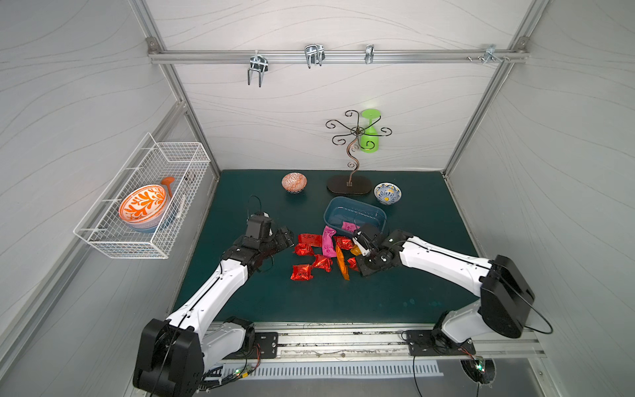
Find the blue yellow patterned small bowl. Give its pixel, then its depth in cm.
(389, 193), 113.5 cm
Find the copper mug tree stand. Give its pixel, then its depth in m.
(349, 184), 1.171 m
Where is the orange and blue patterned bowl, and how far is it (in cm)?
(294, 182), 117.7 cm
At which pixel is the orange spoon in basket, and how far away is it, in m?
(168, 180), 0.760 m
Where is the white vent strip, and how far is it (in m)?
(240, 370), 0.694 m
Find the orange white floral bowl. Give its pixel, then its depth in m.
(143, 207), 0.654 m
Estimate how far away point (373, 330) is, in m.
0.784
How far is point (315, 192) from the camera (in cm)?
116.3
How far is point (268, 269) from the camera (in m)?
0.696
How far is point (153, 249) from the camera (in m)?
0.560
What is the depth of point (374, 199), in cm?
110.0
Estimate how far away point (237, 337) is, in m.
0.619
